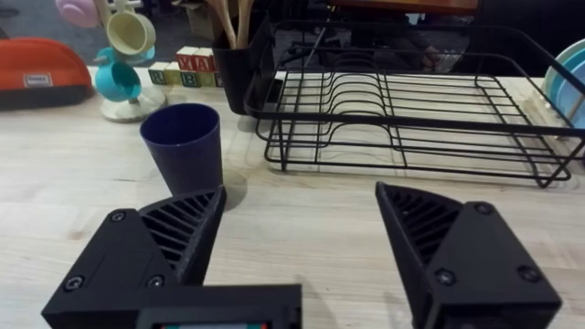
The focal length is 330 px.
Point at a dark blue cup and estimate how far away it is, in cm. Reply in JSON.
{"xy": [179, 129], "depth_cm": 37.0}
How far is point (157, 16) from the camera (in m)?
3.844
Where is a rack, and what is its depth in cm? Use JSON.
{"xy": [388, 132], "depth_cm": 48.7}
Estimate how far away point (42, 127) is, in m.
0.508
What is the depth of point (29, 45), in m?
0.516
